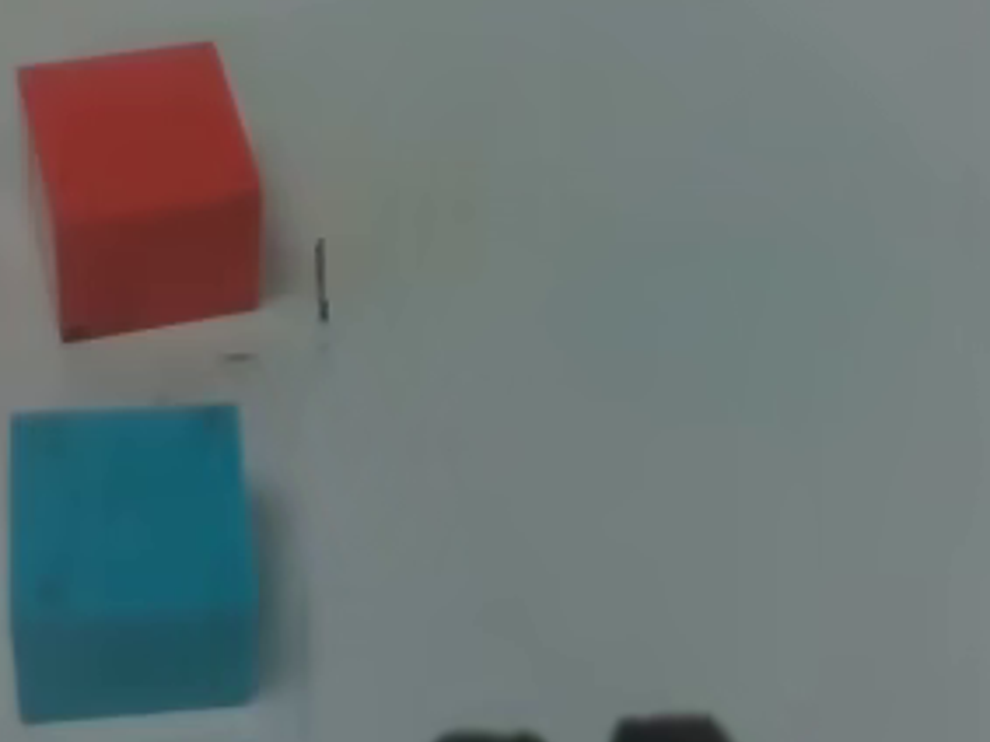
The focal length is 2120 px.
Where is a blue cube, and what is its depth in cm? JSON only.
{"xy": [127, 512], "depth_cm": 36.3}
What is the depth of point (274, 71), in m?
0.479
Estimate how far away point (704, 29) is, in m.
0.506
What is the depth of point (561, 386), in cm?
43.6
